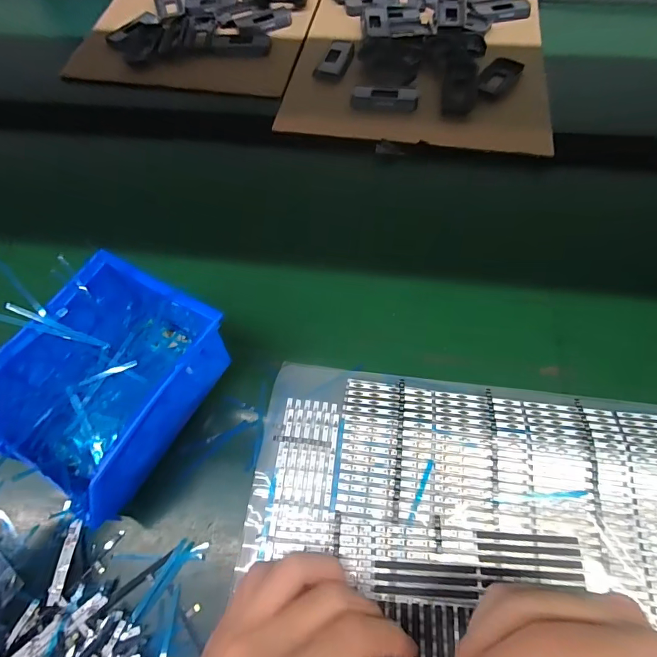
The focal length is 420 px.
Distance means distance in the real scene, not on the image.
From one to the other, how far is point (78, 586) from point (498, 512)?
0.269 meters

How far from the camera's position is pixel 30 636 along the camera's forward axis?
24.5 centimetres

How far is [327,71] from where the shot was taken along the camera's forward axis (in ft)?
1.648

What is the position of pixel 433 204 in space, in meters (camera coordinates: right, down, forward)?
(0.119, -0.141, 0.470)

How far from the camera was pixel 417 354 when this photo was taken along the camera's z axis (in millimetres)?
470

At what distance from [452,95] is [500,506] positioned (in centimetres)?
42.1

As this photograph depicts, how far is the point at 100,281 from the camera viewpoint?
288 mm

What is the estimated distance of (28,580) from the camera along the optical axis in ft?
0.862

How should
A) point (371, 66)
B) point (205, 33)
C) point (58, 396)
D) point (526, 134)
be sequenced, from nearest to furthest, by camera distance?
1. point (58, 396)
2. point (526, 134)
3. point (371, 66)
4. point (205, 33)

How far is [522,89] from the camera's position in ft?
1.567

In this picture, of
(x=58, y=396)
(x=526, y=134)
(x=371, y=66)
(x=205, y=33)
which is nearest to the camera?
(x=58, y=396)

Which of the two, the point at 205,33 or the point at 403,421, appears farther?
the point at 205,33

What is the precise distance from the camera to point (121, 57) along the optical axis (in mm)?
542

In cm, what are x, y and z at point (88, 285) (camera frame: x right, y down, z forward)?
(-16.3, -2.9, 28.3)

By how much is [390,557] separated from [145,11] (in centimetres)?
72.8

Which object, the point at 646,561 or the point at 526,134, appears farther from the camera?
the point at 526,134

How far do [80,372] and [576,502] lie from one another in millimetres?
346

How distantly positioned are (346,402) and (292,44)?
1.617 ft

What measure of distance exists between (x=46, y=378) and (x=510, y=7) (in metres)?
0.689

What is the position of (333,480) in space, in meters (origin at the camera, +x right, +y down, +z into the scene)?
(0.003, 0.101, 0.277)

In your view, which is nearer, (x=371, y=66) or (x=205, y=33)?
(x=371, y=66)

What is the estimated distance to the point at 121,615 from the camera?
25.0 cm

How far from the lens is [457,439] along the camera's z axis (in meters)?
0.283
